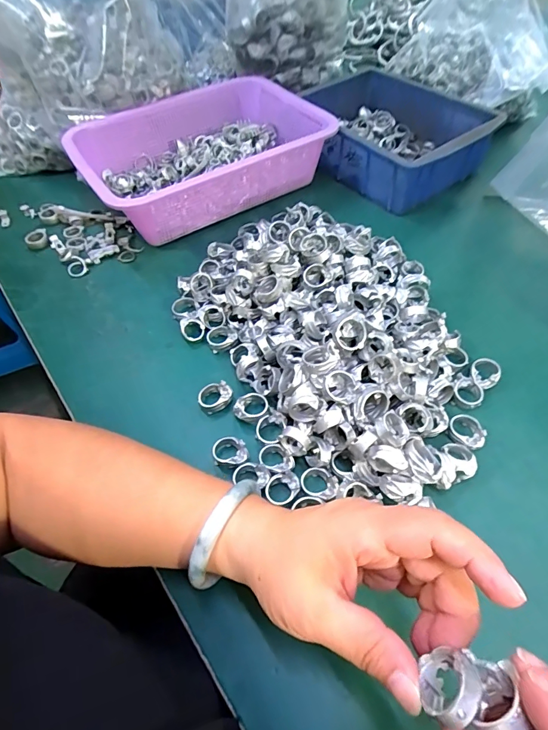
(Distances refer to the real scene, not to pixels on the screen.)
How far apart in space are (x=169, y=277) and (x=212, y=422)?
7.52 inches

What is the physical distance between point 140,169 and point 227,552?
1.791ft

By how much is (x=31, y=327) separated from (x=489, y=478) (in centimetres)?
45.3

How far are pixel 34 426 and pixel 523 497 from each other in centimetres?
35.7

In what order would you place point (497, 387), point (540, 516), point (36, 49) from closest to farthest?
point (540, 516) < point (497, 387) < point (36, 49)

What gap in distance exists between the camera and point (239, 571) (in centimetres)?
21.3

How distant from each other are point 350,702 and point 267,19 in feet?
2.53

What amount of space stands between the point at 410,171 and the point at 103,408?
0.42 metres

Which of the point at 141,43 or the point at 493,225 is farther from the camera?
the point at 141,43

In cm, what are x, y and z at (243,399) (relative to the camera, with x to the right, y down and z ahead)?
(-2.6, 2.9, 34.4)

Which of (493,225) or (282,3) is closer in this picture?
(493,225)

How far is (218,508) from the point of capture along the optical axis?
232mm

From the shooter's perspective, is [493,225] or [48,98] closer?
[493,225]

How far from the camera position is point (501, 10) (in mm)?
600

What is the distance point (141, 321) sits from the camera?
41.8cm

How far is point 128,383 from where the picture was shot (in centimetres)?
38.3

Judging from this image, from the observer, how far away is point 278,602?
0.628 ft

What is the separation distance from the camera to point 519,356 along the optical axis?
0.38 meters

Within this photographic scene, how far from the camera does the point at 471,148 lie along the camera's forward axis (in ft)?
1.63

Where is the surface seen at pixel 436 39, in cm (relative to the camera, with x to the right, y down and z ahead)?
(24.1, -48.3, 59.5)

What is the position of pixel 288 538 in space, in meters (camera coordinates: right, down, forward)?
(0.007, 0.087, 0.202)

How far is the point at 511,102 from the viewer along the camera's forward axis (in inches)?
23.04

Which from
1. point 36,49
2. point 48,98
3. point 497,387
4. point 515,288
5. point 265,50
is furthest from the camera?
point 265,50
